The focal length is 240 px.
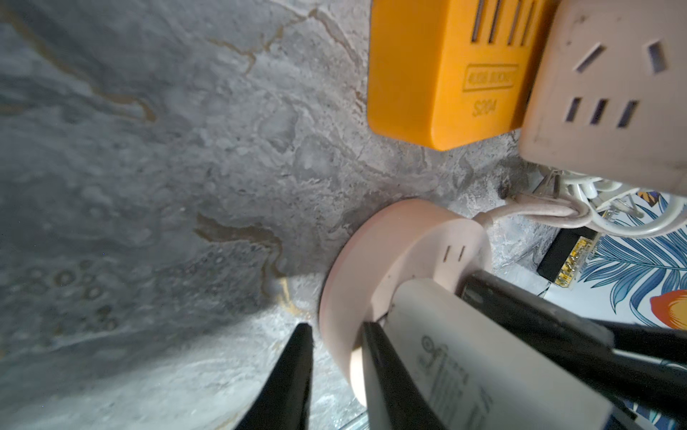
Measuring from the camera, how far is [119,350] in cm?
7.5

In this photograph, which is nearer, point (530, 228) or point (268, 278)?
point (268, 278)

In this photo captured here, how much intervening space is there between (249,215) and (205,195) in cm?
1.5

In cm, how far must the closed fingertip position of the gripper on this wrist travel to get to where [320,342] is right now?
4.5

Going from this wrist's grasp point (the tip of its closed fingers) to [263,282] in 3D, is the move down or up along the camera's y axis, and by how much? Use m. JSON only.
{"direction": "up", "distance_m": 0.021}

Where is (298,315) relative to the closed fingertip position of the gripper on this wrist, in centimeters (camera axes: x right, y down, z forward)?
(-1.9, -0.1, 2.0)

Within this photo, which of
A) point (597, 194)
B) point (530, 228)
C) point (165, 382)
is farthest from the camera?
point (530, 228)

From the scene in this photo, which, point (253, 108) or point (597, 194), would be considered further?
point (597, 194)

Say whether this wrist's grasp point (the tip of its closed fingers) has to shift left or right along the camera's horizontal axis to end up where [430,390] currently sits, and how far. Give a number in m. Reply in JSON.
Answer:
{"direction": "right", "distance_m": 0.034}

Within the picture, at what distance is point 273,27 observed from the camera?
0.218 ft

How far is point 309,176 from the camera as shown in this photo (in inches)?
3.55

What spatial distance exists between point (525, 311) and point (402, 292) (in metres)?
0.073

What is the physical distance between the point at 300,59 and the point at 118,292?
83mm

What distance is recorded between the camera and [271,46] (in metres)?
0.068

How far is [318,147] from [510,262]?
0.305m

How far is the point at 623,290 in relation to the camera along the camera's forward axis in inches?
19.44

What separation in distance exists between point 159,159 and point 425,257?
10.3cm

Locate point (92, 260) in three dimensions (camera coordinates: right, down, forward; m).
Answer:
(-0.064, 0.014, 0.063)

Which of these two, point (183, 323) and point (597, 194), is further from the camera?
point (597, 194)

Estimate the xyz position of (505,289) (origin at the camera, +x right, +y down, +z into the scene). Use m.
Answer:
(0.091, 0.044, 0.132)

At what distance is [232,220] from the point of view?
0.080m

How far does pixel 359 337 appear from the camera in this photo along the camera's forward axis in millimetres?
101

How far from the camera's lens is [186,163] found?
6.7 centimetres

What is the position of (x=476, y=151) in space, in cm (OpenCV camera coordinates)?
(8.6, -3.1, 15.1)

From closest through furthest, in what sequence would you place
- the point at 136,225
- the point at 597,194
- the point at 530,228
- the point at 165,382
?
1. the point at 136,225
2. the point at 165,382
3. the point at 597,194
4. the point at 530,228

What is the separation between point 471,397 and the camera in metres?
0.077

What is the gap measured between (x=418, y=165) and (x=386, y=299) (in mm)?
64
